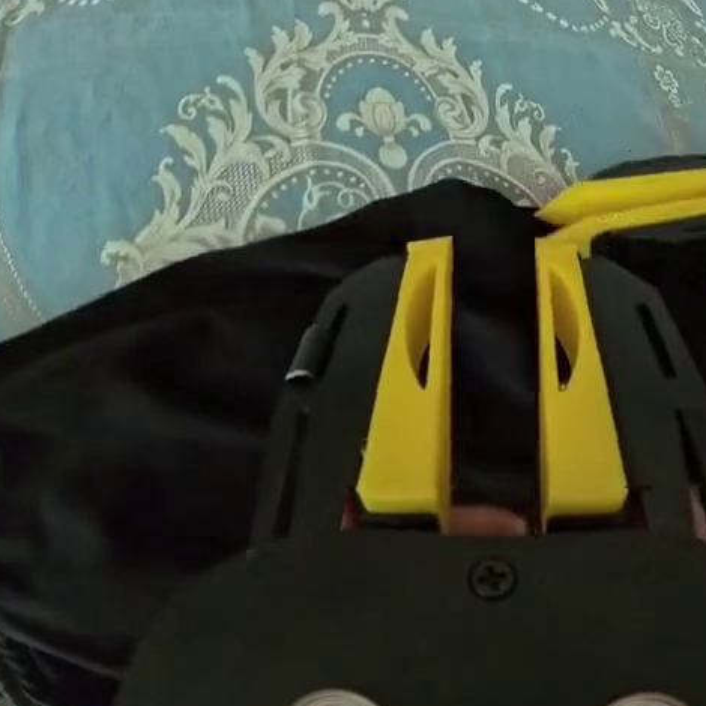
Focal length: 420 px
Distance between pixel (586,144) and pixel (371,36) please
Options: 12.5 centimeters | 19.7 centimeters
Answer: 19.7 centimeters
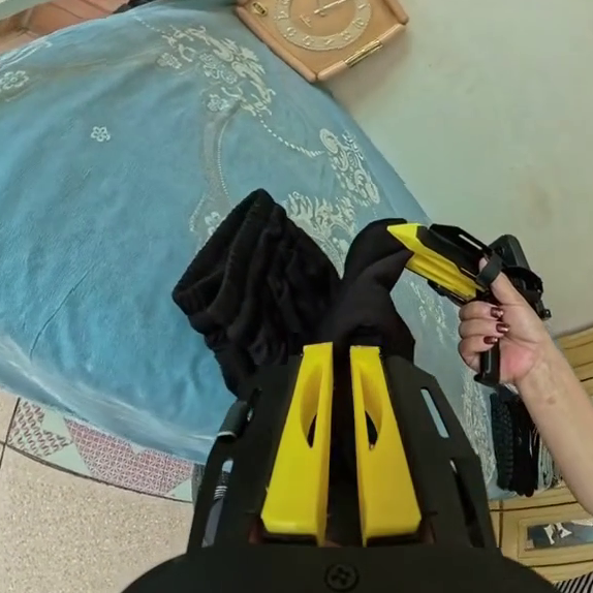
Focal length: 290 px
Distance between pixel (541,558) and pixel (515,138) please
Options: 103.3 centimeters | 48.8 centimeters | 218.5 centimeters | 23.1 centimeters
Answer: 218.5 centimeters
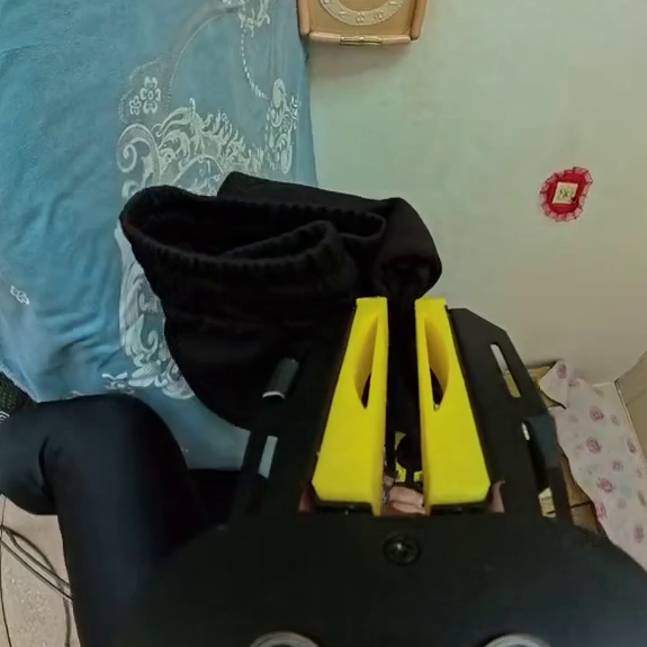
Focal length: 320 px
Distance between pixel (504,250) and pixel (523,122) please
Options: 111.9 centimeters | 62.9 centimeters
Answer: 62.9 centimeters
